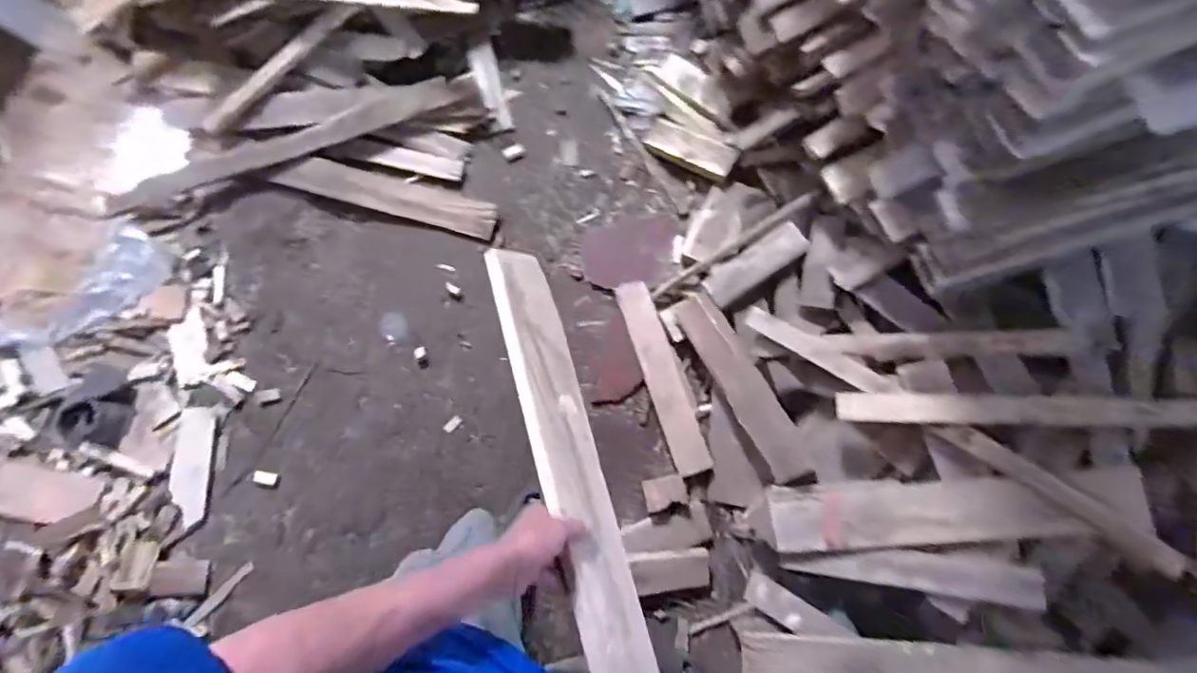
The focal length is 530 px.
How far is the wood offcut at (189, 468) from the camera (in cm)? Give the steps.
Edges: (200, 407), (184, 530)
Real size ≈ 33.0 cm
Size in pixels = √((200 - 184)² + (530 - 407)²) = 124 px
Depth = focal length · real size / size in pixels = 530 · 33.0 / 124 = 141.0 cm
